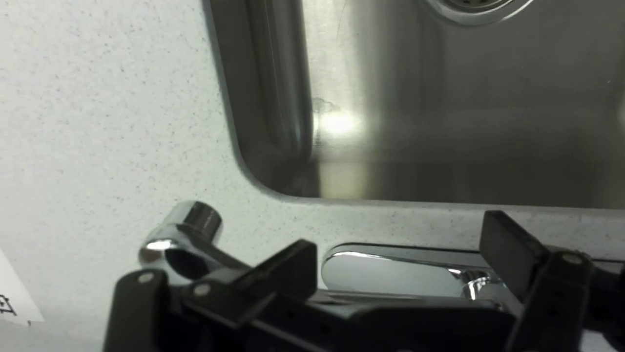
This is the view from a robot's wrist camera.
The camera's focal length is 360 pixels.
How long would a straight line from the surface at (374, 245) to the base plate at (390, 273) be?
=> approximately 0.025 metres
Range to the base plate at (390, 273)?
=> approximately 0.279 metres
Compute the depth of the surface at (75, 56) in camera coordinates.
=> approximately 0.260 metres
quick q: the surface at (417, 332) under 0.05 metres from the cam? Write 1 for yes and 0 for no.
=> 0
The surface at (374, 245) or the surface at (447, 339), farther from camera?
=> the surface at (374, 245)
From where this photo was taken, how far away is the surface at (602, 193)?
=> approximately 0.321 metres
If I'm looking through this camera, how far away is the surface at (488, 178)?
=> approximately 0.358 metres
